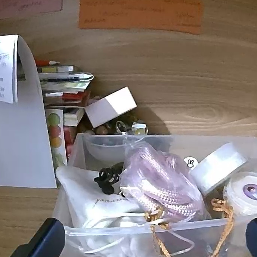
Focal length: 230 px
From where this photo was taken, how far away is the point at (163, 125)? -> 16.6 in
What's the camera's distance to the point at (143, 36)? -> 14.1 in
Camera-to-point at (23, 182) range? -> 12.1 in
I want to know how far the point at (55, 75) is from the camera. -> 12.1 in
